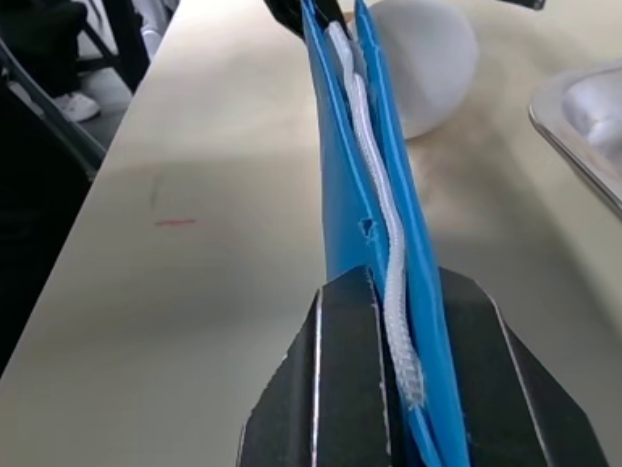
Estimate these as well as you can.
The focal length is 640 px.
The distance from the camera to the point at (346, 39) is 144 millimeters.
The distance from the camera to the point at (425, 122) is 268 millimeters.
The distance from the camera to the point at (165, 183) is 281 millimeters.
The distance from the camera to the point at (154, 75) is 393 millimeters.
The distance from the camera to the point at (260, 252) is 227 millimeters.
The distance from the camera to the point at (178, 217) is 256 millimeters.
